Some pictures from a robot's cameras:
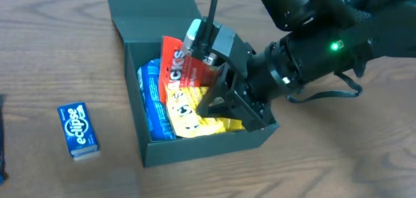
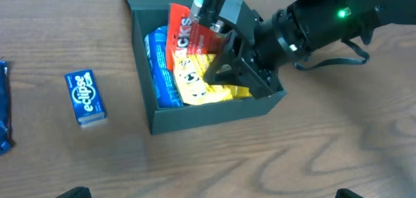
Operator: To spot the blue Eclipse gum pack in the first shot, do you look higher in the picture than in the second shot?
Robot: no
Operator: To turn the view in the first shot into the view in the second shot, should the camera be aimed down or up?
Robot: down
